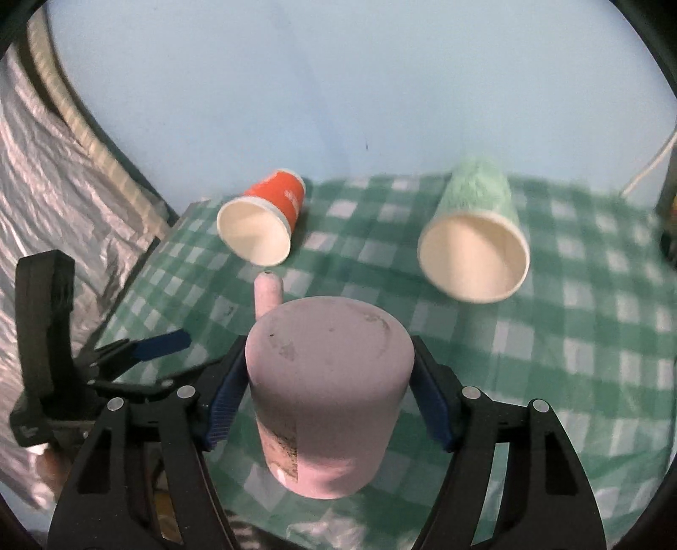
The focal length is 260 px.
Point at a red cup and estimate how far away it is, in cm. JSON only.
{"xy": [262, 220], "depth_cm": 29.2}
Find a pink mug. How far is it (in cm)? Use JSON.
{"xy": [326, 393], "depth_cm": 7.7}
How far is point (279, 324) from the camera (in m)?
0.102
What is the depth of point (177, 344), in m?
0.199
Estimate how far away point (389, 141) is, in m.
0.285
